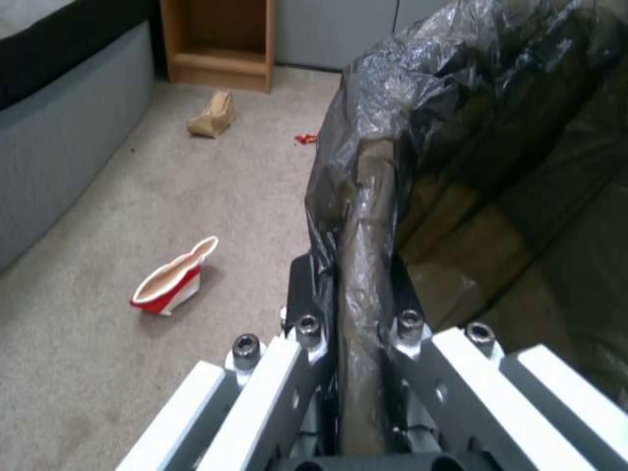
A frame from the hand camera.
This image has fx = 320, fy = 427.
Q: Camera-to-point (32, 173) range (cm)? No need to be exact. Number only.
A: 62
Q: Find the depth of point (322, 21). (in cm) No need to be exact. Number only.
A: 147
Q: What is the distance between the camera and point (107, 117) (cm)? No need to be exact. Number only.
A: 85
Q: What depth would a depth sensor at the camera report for point (87, 230) (cm)? No need to be exact. Number only.
A: 69
Q: Does point (118, 320) sit beyond the 100 cm mark from the camera? True or false?
A: False.
Q: Check: point (243, 25) nearer than 80 cm to camera? True or false?
A: False.
